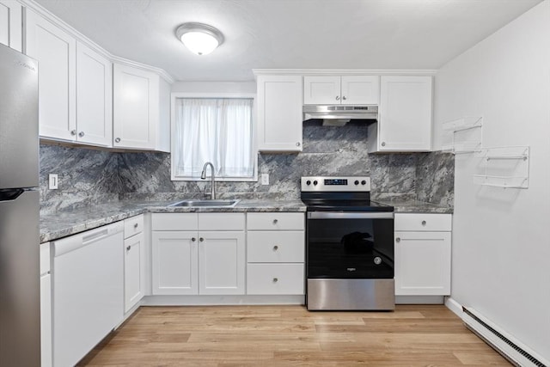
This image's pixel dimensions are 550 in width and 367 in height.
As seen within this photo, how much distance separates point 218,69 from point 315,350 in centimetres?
246

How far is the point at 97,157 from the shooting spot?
8.61ft

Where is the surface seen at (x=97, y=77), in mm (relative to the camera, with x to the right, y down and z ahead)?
(-1418, -844, 2170)

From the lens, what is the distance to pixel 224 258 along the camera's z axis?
2.37m

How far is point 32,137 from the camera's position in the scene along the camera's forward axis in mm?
1185

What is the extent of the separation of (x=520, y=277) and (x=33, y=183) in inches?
107

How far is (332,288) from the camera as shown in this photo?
7.57 ft

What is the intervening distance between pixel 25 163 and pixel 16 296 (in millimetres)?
557

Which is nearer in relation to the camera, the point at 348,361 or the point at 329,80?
the point at 348,361

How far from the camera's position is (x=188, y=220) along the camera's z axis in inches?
92.7

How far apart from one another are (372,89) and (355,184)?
0.95 m

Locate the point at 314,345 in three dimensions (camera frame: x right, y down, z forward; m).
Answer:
(0.27, 1.11, 1.87)

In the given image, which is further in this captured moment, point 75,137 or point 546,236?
point 75,137

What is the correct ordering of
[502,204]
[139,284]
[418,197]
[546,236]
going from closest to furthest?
[546,236] → [502,204] → [139,284] → [418,197]

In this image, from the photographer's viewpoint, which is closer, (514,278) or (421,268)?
(514,278)

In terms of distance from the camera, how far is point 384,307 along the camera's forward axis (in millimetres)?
2309

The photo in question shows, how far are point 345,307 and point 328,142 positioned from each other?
162 cm

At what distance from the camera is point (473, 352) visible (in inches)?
70.9

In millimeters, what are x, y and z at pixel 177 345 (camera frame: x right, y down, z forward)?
(-674, 1116, 1877)

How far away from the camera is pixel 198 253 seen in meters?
2.36

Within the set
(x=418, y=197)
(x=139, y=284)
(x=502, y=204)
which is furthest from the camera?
(x=418, y=197)

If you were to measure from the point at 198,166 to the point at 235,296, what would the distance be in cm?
140

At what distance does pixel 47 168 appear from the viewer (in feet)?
6.70
